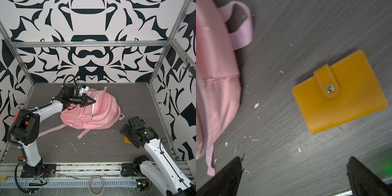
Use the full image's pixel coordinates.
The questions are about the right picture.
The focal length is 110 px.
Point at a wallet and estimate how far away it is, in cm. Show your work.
Location: (340, 91)
Edges: (325, 64), (350, 121)
Apparent size = √((350 − 325)² + (121 − 64)²) = 62 px
Physical size ≈ 7.6 cm
Distance from the camera = focal length × physical size ÷ apparent size = 110 × 7.6 ÷ 62 = 13.5 cm
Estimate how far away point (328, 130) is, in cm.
17.6
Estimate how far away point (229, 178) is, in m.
0.075
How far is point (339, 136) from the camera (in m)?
0.172
